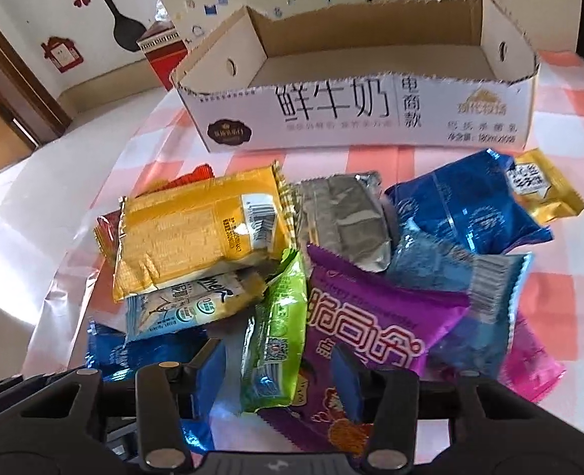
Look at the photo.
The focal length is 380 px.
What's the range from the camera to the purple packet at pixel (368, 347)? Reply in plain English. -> Its depth is about 16.4 cm.
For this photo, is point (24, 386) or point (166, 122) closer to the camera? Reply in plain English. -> It looks like point (24, 386) is nearer.
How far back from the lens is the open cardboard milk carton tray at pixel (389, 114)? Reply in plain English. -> Around 26.2 cm.
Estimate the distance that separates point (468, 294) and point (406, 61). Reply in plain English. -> About 29.6 cm apart.
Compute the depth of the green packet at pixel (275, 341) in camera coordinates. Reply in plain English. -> About 17.2 cm from the camera.
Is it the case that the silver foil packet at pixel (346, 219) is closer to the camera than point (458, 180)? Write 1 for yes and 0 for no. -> 0
